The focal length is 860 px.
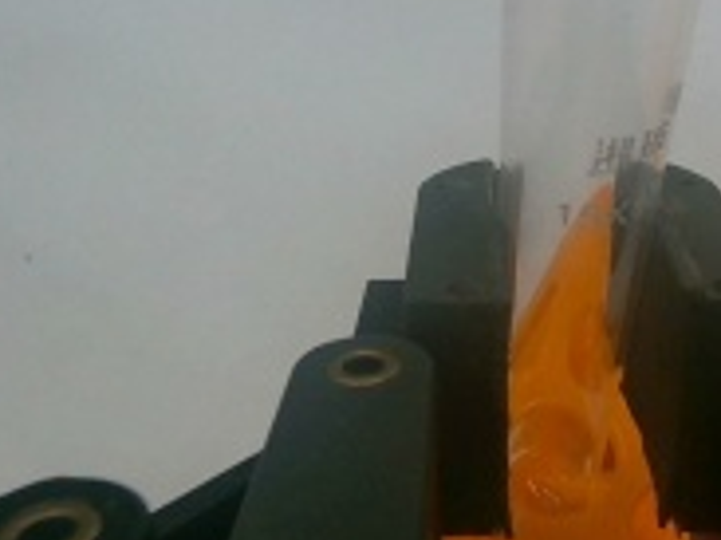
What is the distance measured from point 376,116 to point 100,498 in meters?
0.196

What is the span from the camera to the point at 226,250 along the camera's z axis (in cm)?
22.3

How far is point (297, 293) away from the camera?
21.0cm

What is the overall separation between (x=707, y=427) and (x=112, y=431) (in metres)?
0.145

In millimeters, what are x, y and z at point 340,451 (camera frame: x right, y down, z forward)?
(-1, 13, 64)

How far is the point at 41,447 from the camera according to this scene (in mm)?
192

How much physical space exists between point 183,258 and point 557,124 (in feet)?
0.536

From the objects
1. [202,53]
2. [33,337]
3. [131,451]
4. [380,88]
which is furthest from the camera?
[202,53]

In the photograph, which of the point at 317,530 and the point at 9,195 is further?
the point at 9,195

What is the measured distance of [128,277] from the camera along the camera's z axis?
22.1 centimetres

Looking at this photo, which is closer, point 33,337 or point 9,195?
point 33,337

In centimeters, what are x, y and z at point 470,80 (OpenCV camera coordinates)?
(3.4, -5.7, 25.6)

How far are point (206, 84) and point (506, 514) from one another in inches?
8.30

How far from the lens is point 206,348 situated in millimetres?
203

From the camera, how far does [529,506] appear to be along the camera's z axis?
116 mm

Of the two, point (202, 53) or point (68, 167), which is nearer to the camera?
point (68, 167)

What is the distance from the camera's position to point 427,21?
0.280 meters

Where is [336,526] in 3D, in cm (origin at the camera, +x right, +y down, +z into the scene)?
(-0.1, 1.7, 5.7)

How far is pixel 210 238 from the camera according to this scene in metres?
0.226

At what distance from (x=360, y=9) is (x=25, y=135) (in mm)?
110

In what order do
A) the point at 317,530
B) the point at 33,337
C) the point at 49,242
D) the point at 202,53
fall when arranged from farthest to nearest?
the point at 202,53 → the point at 49,242 → the point at 33,337 → the point at 317,530

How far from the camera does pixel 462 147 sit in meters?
0.236

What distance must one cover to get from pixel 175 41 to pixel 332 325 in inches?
5.17
